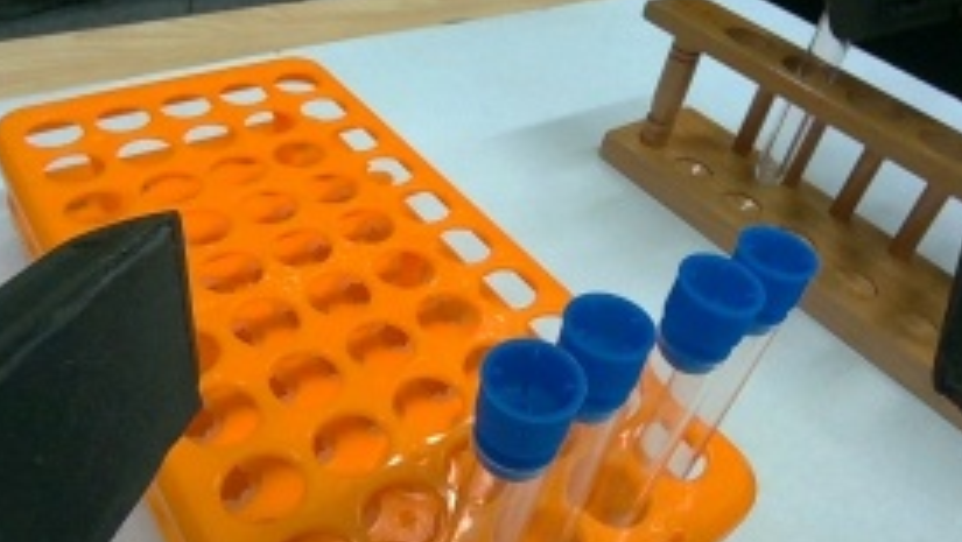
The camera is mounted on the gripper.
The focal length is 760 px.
Operator: The wooden rack @ [876, 295] should sit in the middle of the final image. Adding canvas is not allowed, only trimming: which side, left or right?
Robot: left
Operator: Using clock directions with 12 straight ahead, is the wooden rack @ [876, 295] nearer 9 o'clock or 3 o'clock for someone in front of the camera facing it?
Robot: 9 o'clock
